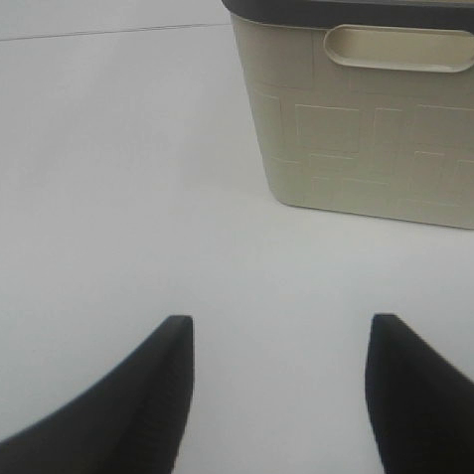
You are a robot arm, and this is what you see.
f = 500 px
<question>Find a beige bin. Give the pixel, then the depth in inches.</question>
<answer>[389, 149], 15.0 in</answer>
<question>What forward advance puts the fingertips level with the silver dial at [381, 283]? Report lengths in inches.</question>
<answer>I'd need a view that shows the silver dial, and this one doesn't.</answer>
